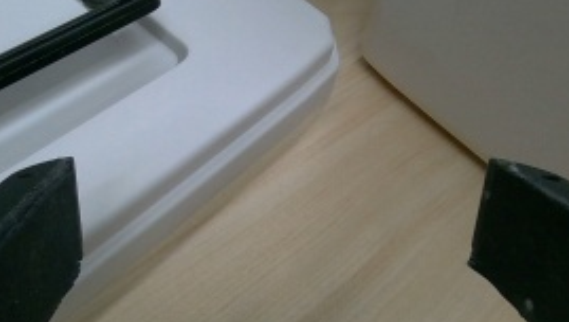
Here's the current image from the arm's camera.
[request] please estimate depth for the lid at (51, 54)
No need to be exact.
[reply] 0.14 m
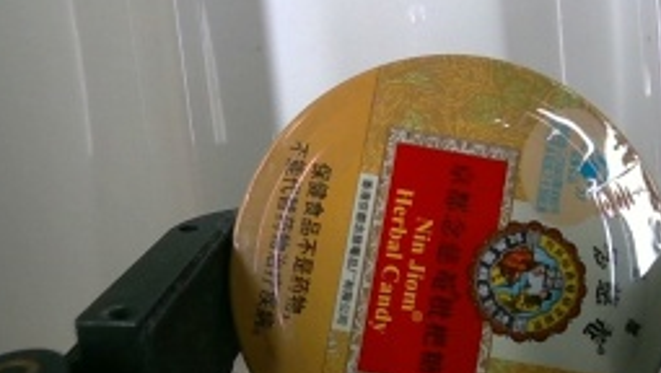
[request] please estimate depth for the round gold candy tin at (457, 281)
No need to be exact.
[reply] 0.08 m
